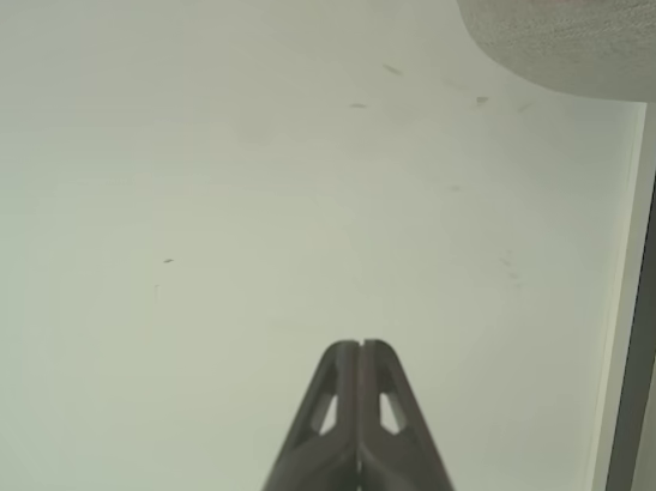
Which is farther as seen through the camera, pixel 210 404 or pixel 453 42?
pixel 210 404

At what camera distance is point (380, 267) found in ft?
2.188

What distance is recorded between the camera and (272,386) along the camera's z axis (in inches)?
27.55

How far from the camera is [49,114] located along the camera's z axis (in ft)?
1.994

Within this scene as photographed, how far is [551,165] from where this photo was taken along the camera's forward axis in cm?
64.5

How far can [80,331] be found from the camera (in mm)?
669

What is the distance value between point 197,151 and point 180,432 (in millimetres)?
338

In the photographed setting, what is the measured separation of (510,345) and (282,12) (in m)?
0.445

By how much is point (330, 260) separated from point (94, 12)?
12.63 inches

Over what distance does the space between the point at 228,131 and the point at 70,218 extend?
18.8 cm

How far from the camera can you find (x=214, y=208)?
64.2 cm

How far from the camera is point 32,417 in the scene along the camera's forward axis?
0.692 m

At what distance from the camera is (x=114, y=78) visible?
0.603 metres

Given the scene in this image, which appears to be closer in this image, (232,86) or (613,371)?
(232,86)

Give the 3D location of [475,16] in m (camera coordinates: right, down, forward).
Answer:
(0.100, -0.153, 0.412)

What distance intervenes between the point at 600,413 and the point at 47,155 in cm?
72.0

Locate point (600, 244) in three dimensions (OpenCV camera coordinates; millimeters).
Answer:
(321, -3, 671)

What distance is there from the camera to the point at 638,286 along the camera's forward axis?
68.0cm

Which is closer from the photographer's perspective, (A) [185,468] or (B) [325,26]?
(B) [325,26]

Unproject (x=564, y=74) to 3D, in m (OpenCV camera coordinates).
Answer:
(0.145, -0.104, 0.364)

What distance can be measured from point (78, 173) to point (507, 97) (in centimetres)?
44.5
